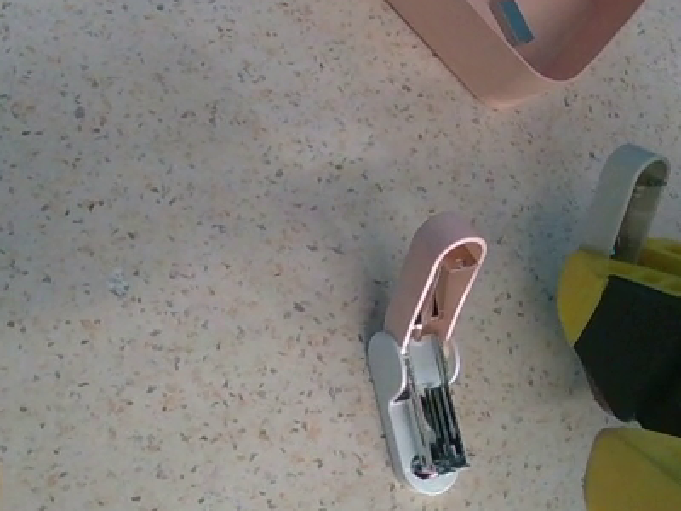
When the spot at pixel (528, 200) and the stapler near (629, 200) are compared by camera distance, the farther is the spot at pixel (528, 200).
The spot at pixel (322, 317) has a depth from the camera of 27.7 centimeters.
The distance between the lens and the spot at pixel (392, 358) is 26.3 centimeters.
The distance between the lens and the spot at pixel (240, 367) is 25.7 centimeters.
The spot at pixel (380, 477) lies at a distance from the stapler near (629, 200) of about 14.9 centimeters.
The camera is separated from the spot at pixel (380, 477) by 27.1 centimeters.
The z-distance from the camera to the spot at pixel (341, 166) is 29.7 centimeters.
